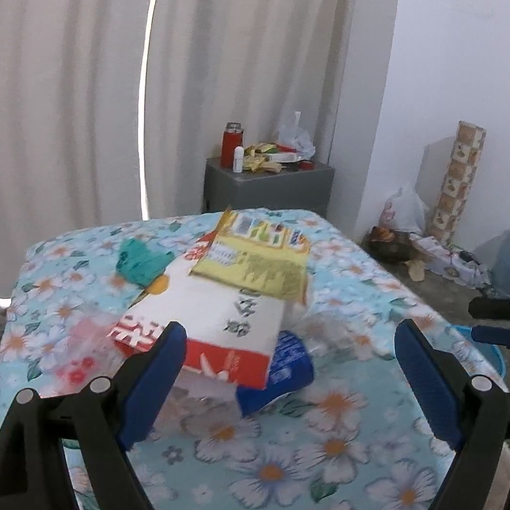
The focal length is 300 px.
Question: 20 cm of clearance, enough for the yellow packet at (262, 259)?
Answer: Yep

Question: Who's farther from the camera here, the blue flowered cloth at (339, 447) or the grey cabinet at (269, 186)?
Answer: The grey cabinet

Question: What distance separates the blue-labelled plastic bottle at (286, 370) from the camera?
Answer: 23.7 cm

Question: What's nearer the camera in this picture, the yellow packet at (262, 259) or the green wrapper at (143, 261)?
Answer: The yellow packet

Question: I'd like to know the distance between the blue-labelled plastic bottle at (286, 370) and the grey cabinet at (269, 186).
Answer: 101.4 cm

